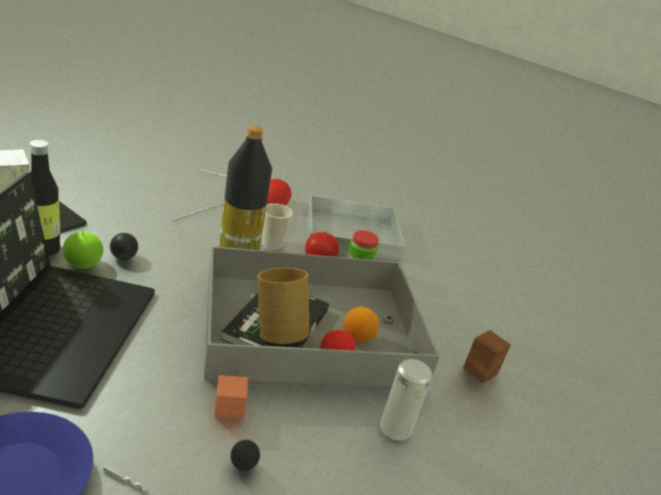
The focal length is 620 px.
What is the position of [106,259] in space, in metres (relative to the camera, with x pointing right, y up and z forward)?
(-0.458, -0.025, 1.271)

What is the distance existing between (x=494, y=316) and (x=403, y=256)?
0.27 metres

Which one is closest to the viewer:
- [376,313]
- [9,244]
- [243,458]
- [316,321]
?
[243,458]

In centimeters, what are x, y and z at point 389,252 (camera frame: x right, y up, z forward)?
(14.1, -1.3, 147.5)

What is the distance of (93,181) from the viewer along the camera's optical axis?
1539 millimetres

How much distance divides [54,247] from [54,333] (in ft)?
0.86

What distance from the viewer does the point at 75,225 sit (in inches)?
52.80

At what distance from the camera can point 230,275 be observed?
1287 millimetres

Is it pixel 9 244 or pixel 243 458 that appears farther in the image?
pixel 9 244

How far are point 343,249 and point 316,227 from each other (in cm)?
11.9

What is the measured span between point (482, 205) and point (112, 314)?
115.7 centimetres

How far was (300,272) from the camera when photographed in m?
1.12

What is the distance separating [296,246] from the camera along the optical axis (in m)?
1.46

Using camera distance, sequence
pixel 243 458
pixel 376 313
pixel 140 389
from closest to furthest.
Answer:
1. pixel 243 458
2. pixel 140 389
3. pixel 376 313

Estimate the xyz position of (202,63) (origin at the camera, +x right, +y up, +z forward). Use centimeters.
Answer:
(-52.7, 76.3, 255.9)

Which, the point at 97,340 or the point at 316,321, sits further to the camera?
the point at 316,321

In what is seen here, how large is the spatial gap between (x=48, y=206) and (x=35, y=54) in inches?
53.36

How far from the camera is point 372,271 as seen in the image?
1.33 metres

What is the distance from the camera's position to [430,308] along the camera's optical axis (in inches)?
52.79

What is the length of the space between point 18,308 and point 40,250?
0.13 m

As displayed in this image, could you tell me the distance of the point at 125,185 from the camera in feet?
5.09

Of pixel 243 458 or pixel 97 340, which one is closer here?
pixel 243 458

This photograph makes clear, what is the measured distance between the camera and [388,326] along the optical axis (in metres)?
1.25
